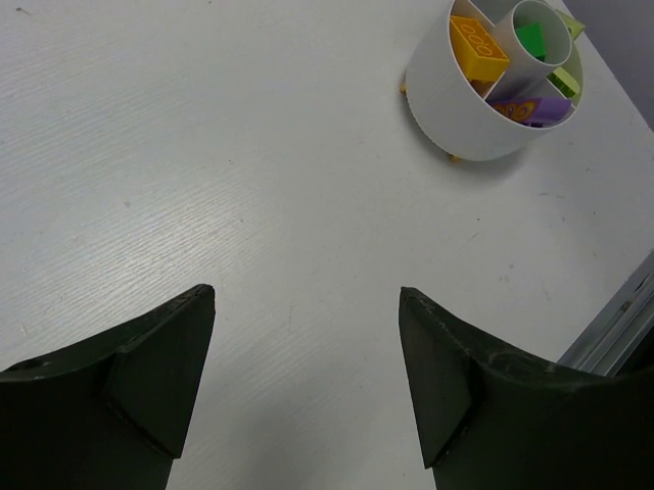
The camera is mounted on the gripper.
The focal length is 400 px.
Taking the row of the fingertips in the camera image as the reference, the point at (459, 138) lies above it.
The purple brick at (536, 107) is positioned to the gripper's right.
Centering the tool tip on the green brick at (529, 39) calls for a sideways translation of 18.2 centimeters right.
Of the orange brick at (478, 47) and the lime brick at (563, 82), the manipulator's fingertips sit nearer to the orange brick.
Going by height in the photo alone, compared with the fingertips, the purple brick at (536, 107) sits higher.
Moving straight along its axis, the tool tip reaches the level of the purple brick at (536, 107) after 20.9 centimeters.
